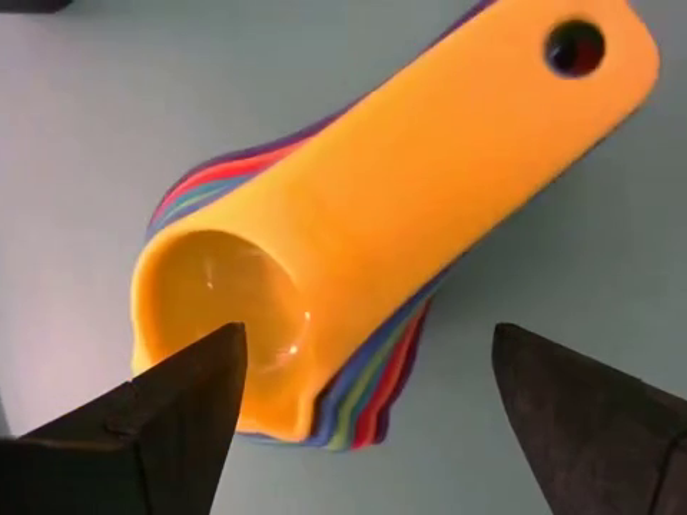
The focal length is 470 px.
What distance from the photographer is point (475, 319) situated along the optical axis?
155mm

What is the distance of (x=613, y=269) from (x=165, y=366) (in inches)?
4.92

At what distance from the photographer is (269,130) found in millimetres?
166

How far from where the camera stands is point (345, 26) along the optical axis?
0.15 metres

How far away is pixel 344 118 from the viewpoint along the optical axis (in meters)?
0.08

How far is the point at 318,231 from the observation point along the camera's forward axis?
8.4 cm

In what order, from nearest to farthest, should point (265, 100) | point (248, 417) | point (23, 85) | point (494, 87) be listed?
point (494, 87) → point (248, 417) → point (265, 100) → point (23, 85)

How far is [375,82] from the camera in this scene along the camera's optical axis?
5.85 inches

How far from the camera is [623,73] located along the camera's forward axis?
2.99 inches

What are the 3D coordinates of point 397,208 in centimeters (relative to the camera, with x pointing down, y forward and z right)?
(-0.9, 8.1, 0.9)

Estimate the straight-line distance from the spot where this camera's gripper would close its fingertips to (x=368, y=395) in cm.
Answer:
1.3

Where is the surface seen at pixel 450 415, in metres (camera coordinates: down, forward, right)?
(0.057, 0.166, 0.038)

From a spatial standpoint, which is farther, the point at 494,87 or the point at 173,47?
the point at 173,47

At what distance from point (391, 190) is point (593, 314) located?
95 mm

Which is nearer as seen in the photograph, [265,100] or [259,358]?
[259,358]

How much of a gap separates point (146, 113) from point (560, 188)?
15.4 centimetres

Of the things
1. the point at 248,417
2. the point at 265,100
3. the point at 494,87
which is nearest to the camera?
the point at 494,87

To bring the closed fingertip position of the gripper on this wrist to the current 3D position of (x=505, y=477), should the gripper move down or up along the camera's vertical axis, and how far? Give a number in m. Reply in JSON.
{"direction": "down", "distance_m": 0.057}

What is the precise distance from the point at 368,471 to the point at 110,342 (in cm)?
13.6

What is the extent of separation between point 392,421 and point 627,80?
136 millimetres

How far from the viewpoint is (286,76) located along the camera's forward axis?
15.9cm

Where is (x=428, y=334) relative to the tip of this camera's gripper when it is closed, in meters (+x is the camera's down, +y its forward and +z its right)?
(0.006, 0.052, 0.023)

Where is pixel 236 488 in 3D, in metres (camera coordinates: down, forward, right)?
(0.107, 0.212, -0.050)

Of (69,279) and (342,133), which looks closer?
(342,133)

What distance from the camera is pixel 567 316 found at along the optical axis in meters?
0.14

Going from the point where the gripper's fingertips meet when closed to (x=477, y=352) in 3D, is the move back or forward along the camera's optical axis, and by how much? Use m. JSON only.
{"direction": "forward", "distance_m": 0.048}

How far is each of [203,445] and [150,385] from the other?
15 mm
